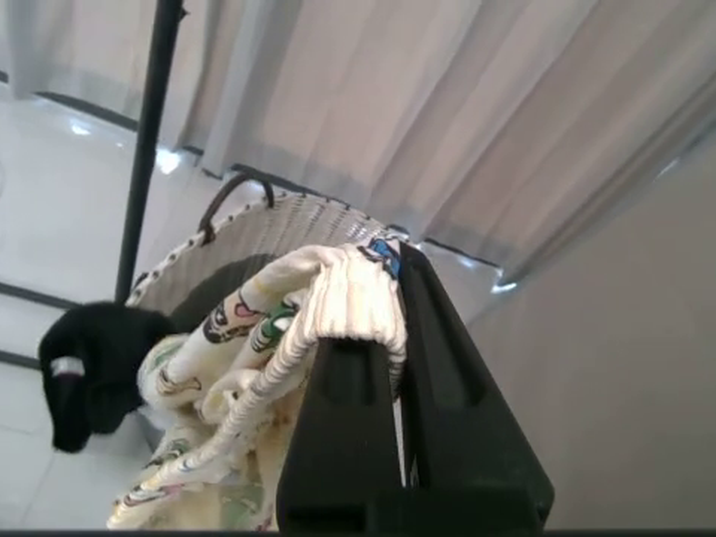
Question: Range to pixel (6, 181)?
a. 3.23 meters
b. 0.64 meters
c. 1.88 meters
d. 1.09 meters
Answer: d. 1.09 meters

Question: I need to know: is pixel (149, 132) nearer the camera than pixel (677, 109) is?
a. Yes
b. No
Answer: a. Yes

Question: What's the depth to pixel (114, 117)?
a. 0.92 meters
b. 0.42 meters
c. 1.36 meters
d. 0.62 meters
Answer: c. 1.36 meters

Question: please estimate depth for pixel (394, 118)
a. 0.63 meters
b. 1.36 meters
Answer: b. 1.36 meters

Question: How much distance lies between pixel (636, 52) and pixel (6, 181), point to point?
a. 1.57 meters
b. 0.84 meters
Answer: a. 1.57 meters

